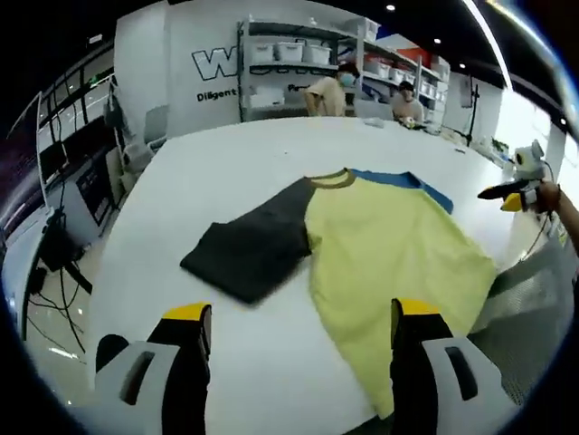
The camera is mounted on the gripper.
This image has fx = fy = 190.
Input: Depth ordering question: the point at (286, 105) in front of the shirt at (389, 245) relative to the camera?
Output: Nope
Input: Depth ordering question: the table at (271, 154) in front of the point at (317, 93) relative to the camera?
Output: Yep
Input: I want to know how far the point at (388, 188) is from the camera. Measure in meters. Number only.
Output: 0.402
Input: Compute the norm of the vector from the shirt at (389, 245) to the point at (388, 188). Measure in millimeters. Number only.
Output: 184
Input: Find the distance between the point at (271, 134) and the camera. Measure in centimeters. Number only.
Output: 73.8
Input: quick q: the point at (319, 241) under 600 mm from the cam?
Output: Yep
